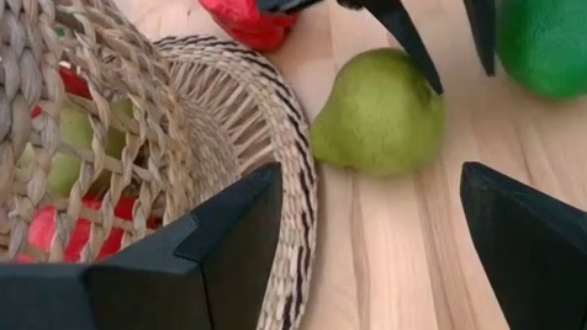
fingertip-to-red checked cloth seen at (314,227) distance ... not in frame
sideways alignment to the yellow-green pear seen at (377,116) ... right: 0.014 m
